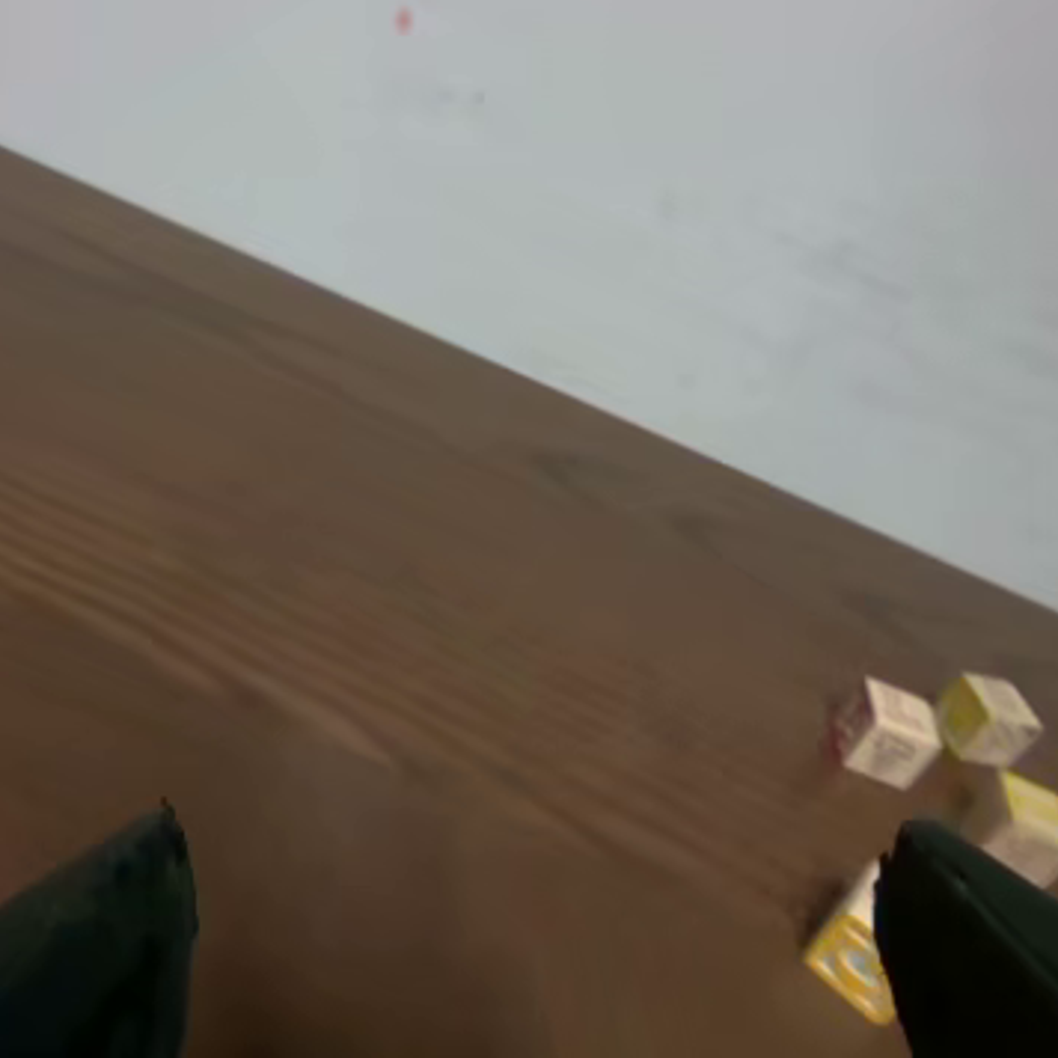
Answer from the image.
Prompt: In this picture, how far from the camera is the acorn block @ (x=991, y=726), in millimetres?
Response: 434 millimetres

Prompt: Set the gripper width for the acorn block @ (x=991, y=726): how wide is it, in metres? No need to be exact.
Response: 0.04 metres

